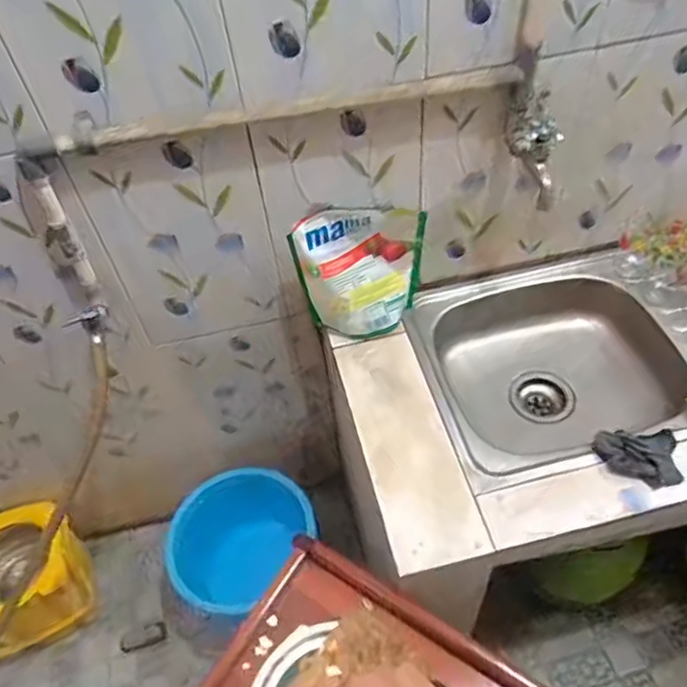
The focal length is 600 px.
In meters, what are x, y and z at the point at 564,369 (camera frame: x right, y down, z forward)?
(0.392, 0.047, 1.068)

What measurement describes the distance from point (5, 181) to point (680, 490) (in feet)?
3.268

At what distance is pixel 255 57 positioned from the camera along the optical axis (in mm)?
736

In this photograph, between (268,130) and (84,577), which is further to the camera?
(84,577)

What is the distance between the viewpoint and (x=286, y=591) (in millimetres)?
852

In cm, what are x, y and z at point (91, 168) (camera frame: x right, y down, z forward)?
(-33.4, -23.1, 79.8)

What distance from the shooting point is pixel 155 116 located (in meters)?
0.766

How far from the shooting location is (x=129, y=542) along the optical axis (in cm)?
145.9

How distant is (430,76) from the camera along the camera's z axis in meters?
0.791

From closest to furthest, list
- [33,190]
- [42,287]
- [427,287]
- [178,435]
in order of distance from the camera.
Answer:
1. [33,190]
2. [42,287]
3. [427,287]
4. [178,435]

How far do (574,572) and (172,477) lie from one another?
0.946m

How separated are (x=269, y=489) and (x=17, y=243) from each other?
2.333ft

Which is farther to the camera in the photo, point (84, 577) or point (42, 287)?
point (84, 577)

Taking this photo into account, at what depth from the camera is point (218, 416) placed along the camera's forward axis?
1.285 m

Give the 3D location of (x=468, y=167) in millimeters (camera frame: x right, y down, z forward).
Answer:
(192, -270, 926)

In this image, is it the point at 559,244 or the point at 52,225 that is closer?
the point at 52,225

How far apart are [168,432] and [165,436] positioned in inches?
0.49

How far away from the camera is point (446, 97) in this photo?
817mm

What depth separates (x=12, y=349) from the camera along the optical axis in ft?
3.329

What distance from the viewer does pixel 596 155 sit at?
3.210 feet

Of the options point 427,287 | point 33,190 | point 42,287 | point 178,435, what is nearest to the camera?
point 33,190

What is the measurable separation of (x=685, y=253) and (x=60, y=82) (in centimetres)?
97.5

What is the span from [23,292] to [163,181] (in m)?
0.299
